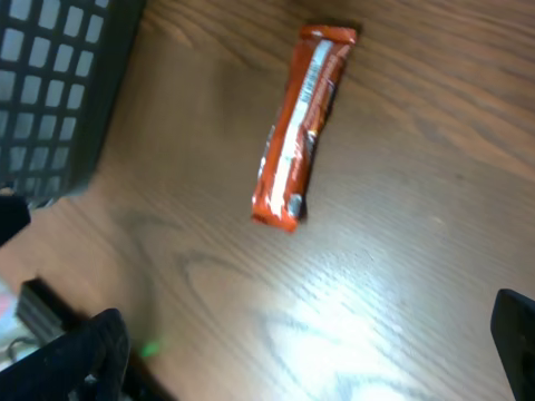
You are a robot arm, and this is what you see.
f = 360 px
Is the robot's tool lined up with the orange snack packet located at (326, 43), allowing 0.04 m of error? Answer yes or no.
no
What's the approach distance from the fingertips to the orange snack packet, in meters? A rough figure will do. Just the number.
0.24
